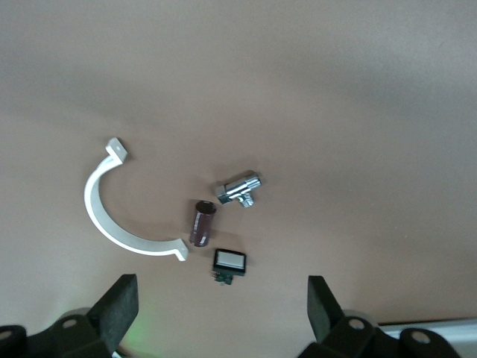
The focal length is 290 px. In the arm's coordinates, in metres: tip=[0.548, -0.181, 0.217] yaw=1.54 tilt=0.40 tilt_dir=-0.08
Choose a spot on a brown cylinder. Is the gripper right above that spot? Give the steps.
Brown cylinder: at (206, 209)
Where the gripper would land: (235, 146)
Gap right in the picture ~ -0.040 m
Gap up in the picture ~ -0.082 m
Picture right, in the arm's axes = (cos(yaw), sin(yaw)) = (cos(1.54), sin(1.54)) = (0.031, 1.000)
Picture up, in the arm's axes = (-sin(yaw), cos(yaw)) = (-1.000, 0.031)
Move = gap right * picture right + gap up * picture up = -0.040 * (0.031, 1.000) + (-0.082) * (-1.000, 0.031) = (0.081, -0.043) m
New position = tip + move = (0.548, -0.181) + (0.081, -0.043) = (0.629, -0.224) m
Length of the move = sqrt(0.081**2 + (-0.043)**2) = 0.092 m
Lined up (within 0.02 m)? 0.092 >= 0.02, so no
